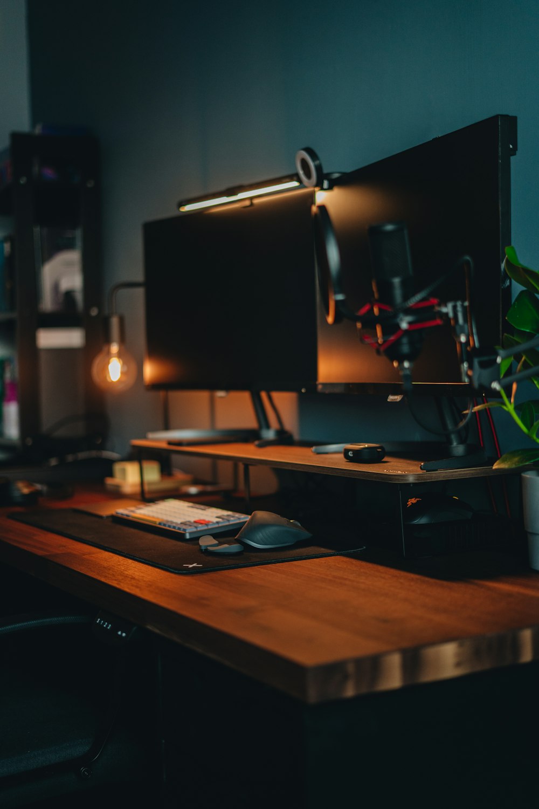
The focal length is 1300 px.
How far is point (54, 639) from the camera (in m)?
2.432
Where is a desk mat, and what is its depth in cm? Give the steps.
Location: (168, 548)
Endpoints: (11, 516), (362, 548)
Size in the image = √((362 − 11)² + (548 − 516)²) = 352 px
Physical size ≈ 55.3 cm
Depth = focal length × physical size ÷ size in the image = 1300 × 55.3 ÷ 352 = 204.2 cm
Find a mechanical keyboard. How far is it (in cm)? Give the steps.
Location: (180, 519)
Endpoints: (112, 515), (247, 520)
Size in the image = √((247 − 112)² + (520 − 515)²) = 135 px
Physical size ≈ 22.5 cm
Depth = focal length × physical size ÷ size in the image = 1300 × 22.5 ÷ 135 = 216.7 cm
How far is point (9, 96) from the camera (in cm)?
400.3
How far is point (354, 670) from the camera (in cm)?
150.8
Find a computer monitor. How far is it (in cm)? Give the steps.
Location: (439, 236)
Endpoints: (366, 391), (485, 120)
Size in the image = √((485 − 366)² + (391 − 120)²) = 296 px
Physical size ≈ 45.6 cm
Depth = focal length × physical size ÷ size in the image = 1300 × 45.6 ÷ 296 = 200.3 cm
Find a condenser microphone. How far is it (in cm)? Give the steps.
Location: (394, 288)
Endpoints: (386, 223), (402, 361)
Size in the image = √((402 − 386)² + (361 − 223)²) = 139 px
Physical size ≈ 18.2 cm
Depth = focal length × physical size ÷ size in the image = 1300 × 18.2 ÷ 139 = 170.2 cm
